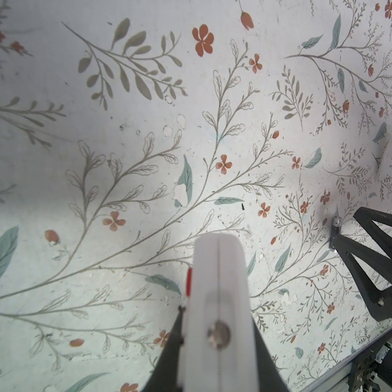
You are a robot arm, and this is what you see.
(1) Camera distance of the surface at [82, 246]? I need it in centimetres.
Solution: around 14.2cm
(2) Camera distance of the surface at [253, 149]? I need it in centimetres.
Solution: around 18.1cm
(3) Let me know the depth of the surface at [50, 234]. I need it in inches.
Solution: around 5.2in
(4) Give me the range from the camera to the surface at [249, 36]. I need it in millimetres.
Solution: around 157mm
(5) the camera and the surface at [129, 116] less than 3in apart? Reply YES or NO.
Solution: NO
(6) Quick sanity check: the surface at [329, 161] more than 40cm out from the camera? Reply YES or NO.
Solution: NO
